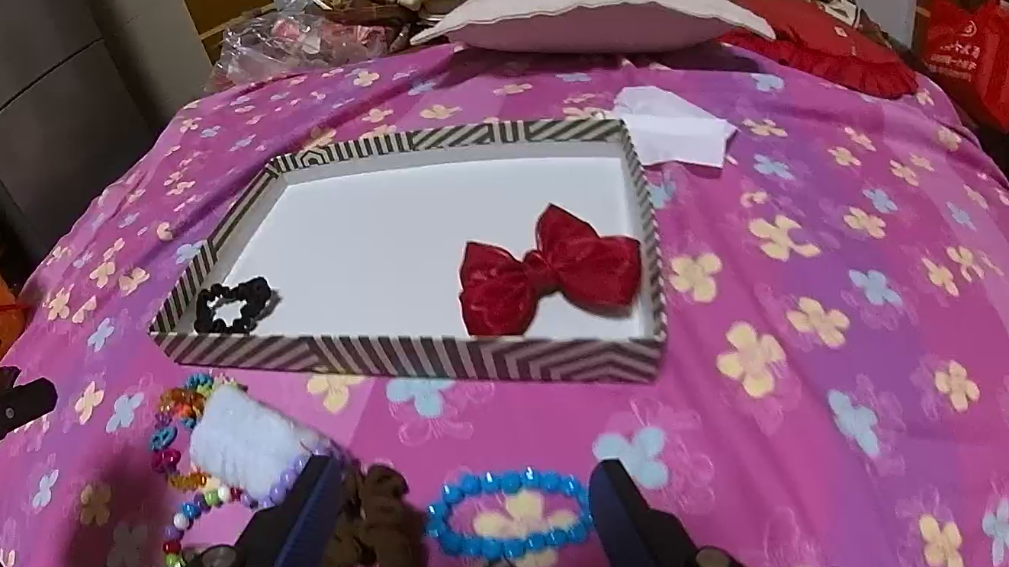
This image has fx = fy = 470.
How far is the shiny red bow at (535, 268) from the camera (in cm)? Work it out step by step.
Real size ≈ 10.5 cm
Edges: (462, 288), (638, 242)
Apparent size = √((638 − 462)² + (288 − 242)²) = 182 px
Depth = focal length × real size ÷ apparent size = 470 × 10.5 ÷ 182 = 27.1 cm
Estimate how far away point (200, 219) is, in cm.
44.0
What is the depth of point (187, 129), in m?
0.657
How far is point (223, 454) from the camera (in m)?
0.208
